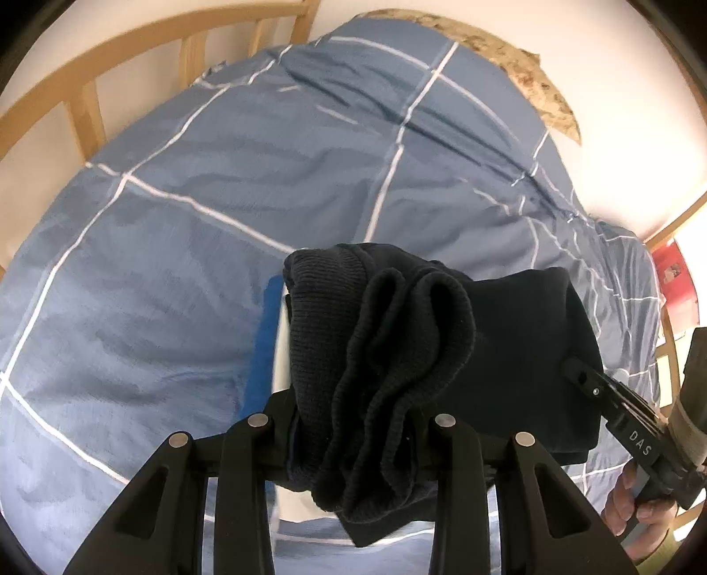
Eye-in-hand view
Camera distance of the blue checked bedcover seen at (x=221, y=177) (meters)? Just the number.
0.281
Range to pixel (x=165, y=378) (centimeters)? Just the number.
19.5
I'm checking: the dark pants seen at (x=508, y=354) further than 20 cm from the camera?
No
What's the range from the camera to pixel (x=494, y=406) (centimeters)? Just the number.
12.6
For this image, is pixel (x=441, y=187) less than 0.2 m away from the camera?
No
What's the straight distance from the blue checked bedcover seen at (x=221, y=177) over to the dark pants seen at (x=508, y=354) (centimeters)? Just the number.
34.1
